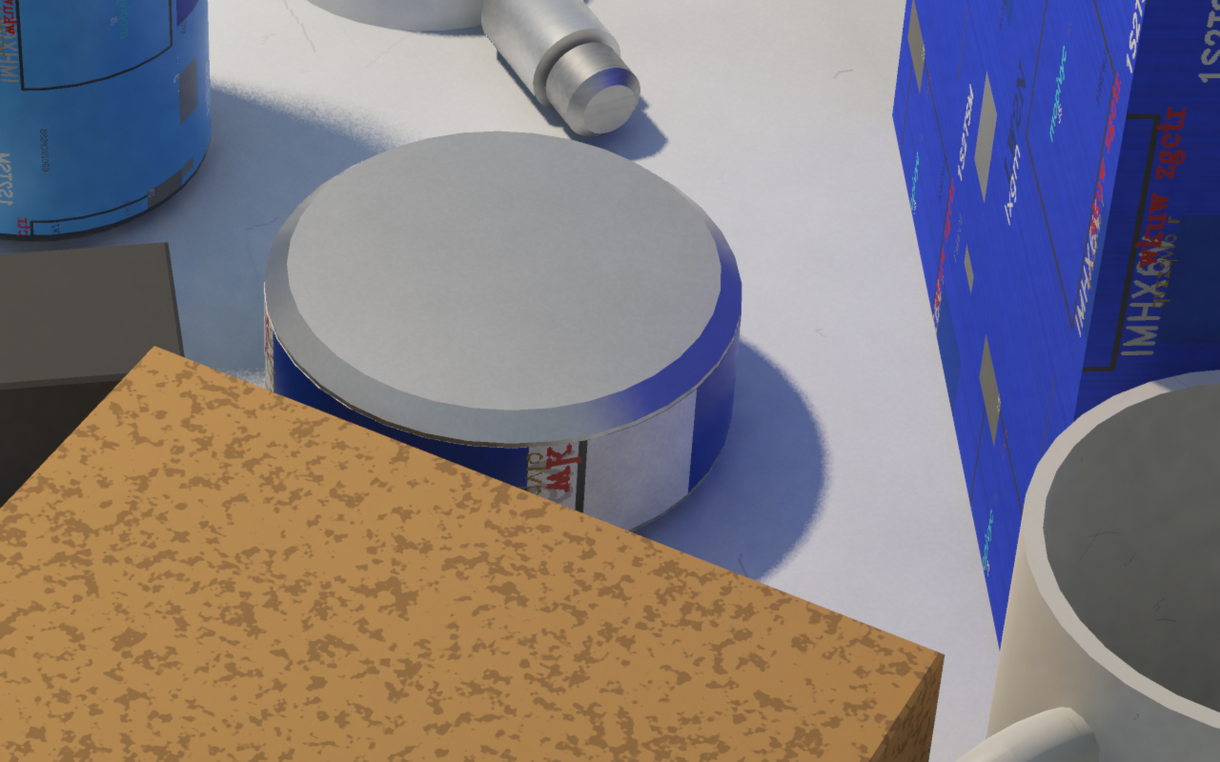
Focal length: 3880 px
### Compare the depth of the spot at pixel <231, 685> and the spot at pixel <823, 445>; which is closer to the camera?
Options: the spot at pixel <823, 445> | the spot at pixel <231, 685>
the spot at pixel <231, 685>

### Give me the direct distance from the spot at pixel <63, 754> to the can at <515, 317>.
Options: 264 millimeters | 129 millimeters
129 millimeters

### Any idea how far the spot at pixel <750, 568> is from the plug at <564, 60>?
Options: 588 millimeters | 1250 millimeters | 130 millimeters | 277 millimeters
130 millimeters

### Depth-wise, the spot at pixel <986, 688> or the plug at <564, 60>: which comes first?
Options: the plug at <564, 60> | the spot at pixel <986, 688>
the spot at pixel <986, 688>

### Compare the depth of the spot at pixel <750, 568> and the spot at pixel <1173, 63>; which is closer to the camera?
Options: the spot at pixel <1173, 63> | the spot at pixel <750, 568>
the spot at pixel <1173, 63>

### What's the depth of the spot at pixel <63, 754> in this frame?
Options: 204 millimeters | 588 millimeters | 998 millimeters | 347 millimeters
588 millimeters

